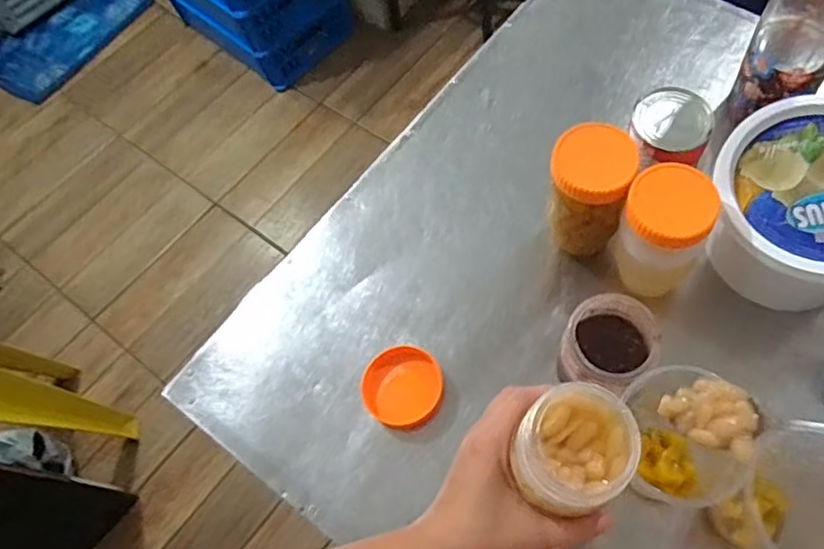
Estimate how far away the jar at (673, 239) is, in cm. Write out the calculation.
Opposite edges: (689, 166), (634, 296)
Real size ~ 12.2 cm
Apparent size = sqrt((689 - 634)**2 + (296 - 166)**2) = 141 px
Focal length ~ 630 px
Distance from the camera = focal length * real size / apparent size = 630 * 12.2 / 141 = 54.5 cm
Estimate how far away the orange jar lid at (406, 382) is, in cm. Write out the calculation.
Opposite edges: (402, 345), (402, 431)
Real size ~ 7.8 cm
Apparent size = 431 - 345 = 86 px
Distance from the camera = focal length * real size / apparent size = 630 * 7.8 / 86 = 57.1 cm
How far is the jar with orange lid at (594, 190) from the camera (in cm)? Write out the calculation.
Opposite edges: (610, 124), (560, 251)
Real size ~ 12.4 cm
Apparent size = sqrt((610 - 560)**2 + (251 - 124)**2) = 136 px
Distance from the camera = focal length * real size / apparent size = 630 * 12.4 / 136 = 57.4 cm
